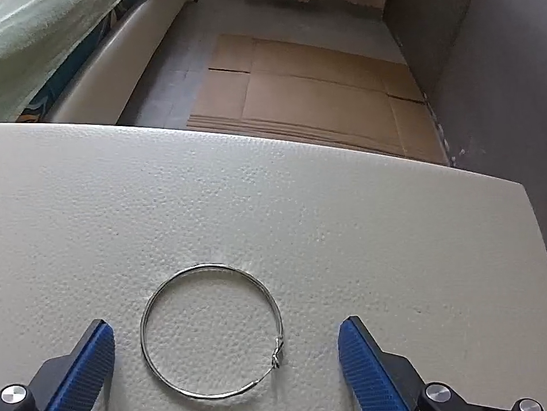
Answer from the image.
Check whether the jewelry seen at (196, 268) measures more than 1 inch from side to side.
yes
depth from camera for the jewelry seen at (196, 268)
Close to 0.136 metres.
